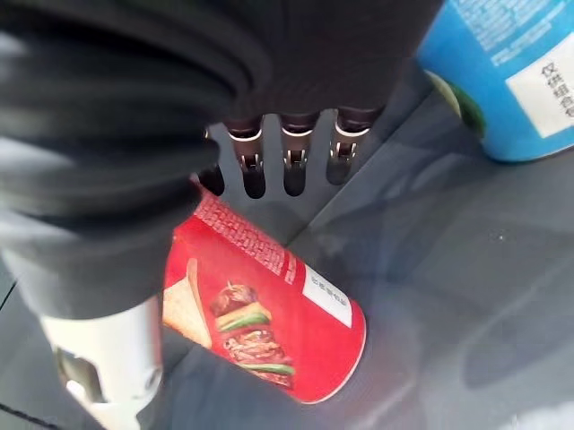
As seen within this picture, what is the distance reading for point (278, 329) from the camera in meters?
0.112

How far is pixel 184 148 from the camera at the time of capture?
5.2 cm

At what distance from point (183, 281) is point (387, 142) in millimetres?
209

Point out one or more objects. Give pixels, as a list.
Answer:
- blue can (511,72)
- red can (270,313)

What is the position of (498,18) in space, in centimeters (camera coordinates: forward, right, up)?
(9.1, 7.4, 6.9)

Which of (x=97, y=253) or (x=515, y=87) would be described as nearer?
(x=97, y=253)

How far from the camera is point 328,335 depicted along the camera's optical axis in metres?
0.120

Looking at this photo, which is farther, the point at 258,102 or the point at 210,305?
the point at 210,305

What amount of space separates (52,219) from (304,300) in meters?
0.092

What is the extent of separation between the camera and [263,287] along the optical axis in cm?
10.9

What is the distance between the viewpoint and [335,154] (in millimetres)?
132

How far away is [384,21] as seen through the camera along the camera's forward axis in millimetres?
51

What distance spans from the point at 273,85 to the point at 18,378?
0.486 metres

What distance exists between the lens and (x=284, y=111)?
0.256 feet

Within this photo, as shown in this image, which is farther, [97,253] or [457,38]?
[457,38]

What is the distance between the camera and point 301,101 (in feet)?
0.241

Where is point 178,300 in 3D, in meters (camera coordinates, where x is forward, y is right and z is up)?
(0.101, -0.034, -0.025)

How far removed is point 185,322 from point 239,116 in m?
0.076
